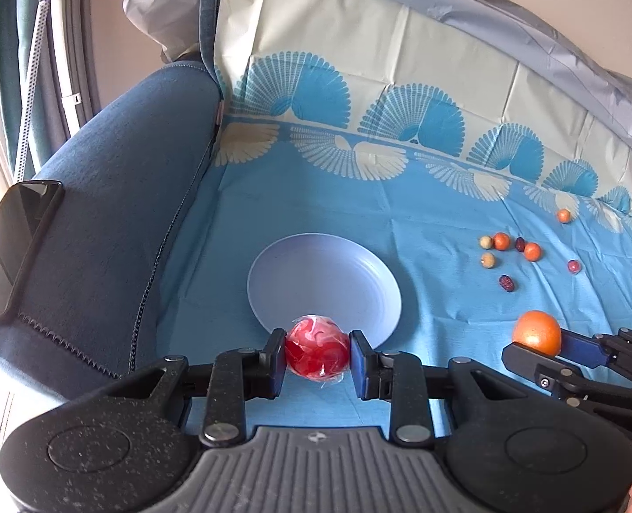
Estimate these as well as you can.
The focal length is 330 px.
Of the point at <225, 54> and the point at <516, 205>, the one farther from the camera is the point at <516, 205>.
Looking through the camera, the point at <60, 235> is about 0.225 m away.
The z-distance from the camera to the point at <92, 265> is 0.243 m.
